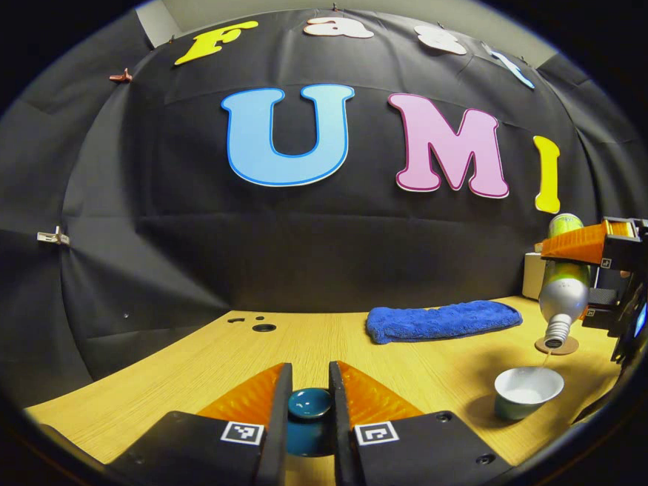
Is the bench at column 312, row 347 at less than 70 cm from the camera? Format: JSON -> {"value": true}
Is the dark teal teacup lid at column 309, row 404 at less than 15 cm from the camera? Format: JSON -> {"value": true}
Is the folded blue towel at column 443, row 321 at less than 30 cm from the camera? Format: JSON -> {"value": false}
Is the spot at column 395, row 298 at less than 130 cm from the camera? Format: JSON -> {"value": true}
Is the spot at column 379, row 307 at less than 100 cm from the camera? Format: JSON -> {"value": true}
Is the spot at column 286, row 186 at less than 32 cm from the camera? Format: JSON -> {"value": false}
